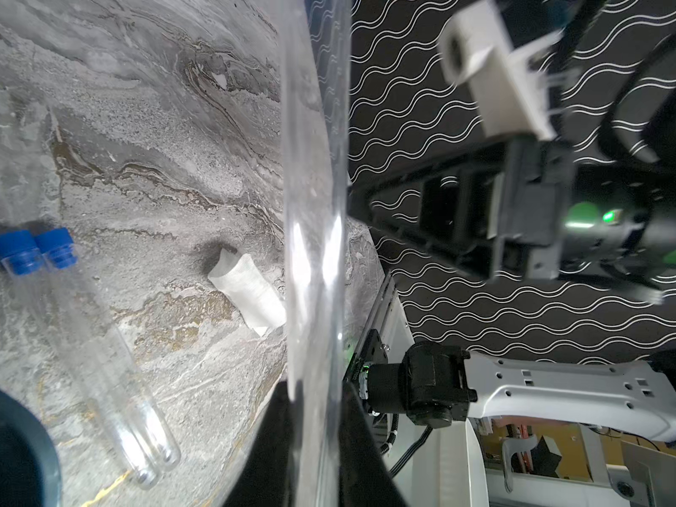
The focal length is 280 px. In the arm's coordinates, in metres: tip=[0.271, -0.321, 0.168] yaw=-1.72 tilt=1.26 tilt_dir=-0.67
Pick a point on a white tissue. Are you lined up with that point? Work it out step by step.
White tissue: pixel (235, 275)
Spot straight below the gripper: (99, 405)
Offset right in the picture ≈ 0.066 m
Offset up in the picture ≈ 0.095 m
Picture right, in the arm's axes = (cos(yaw), sin(yaw)) = (cos(-1.72), sin(-1.72)) = (-0.149, -0.989)
Picture up, in the arm's axes = (-sin(yaw), cos(yaw)) = (0.989, -0.149)
Move = offset right * picture right + offset up * picture up = 0.066 * (-0.149, -0.989) + 0.095 * (0.989, -0.149) = (0.084, -0.079) m
Target = tip + move = (0.271, -0.321) + (0.084, -0.079) = (0.355, -0.400) m
Distance to move = sqrt(0.084^2 + (-0.079)^2) = 0.115 m
Lined up (within 0.02 m)? 0.115 >= 0.02, so no
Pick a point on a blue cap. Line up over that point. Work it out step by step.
Blue cap: pixel (55, 241)
Spot straight below the gripper: (99, 405)
Offset right in the picture ≈ -0.054 m
Offset up in the picture ≈ 0.076 m
Picture right, in the arm's axes = (cos(yaw), sin(yaw)) = (cos(-1.72), sin(-1.72)) = (-0.149, -0.989)
Picture up, in the arm's axes = (-sin(yaw), cos(yaw)) = (0.989, -0.149)
Move = offset right * picture right + offset up * picture up = -0.054 * (-0.149, -0.989) + 0.076 * (0.989, -0.149) = (0.083, 0.042) m
Target = tip + move = (0.271, -0.321) + (0.083, 0.042) = (0.354, -0.279) m
Distance to move = sqrt(0.083^2 + 0.042^2) = 0.093 m
Already lined up (within 0.02 m)? 0.093 >= 0.02, so no
